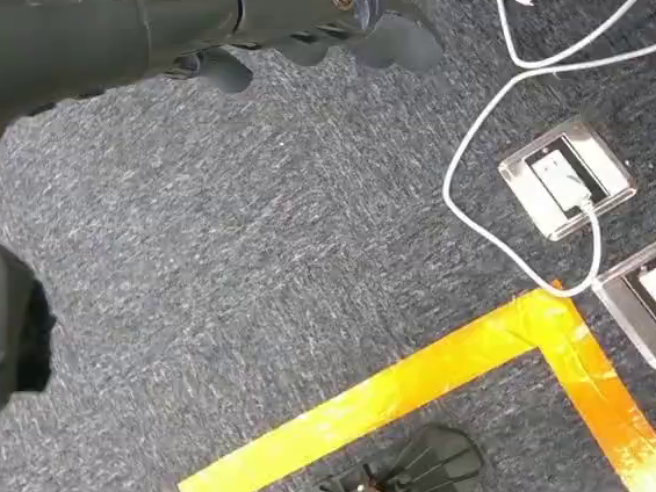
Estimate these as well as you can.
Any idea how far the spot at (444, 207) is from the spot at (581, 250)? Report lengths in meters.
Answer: roughly 0.173 meters
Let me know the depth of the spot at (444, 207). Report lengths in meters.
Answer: Maybe 0.660 meters.
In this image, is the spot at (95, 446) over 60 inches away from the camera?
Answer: No.
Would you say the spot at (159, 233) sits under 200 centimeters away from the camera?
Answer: Yes.
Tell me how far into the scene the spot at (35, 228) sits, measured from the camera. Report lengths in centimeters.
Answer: Its depth is about 92.0 centimeters.
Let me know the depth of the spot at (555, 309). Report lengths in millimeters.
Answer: Looks like 601 millimeters.
